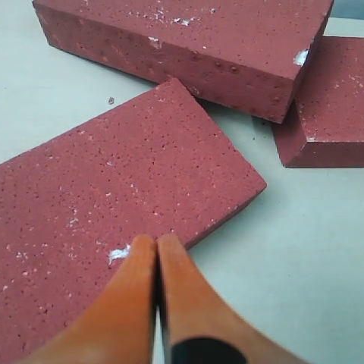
Moving forward 50 cm along where it's aimed, does the hand stay short of the tilted brick at column 199, row 31?
A: No
B: Yes
Answer:
A
Along the gripper's forward direction, how far do the fingertips have left to the back-row brick at column 351, row 106?
A: 23.0 cm
B: 49.5 cm
Answer:
A
In its own camera frame, must the tool tip rise or drop to point straight at the tilted brick at column 199, row 31?
A: down
B: up
Answer:
B
You're trying to reach the back-row brick at column 351, row 106. Move left or right?
A: left
B: right
Answer:
B
Gripper needs to go left or right to reach the tilted brick at column 199, row 31?
A: right
B: left
Answer:
A
How far do you have to raise or lower the gripper, in its own frame, to point straight at the back-row brick at column 351, row 106?
Answer:
up 0.3 cm
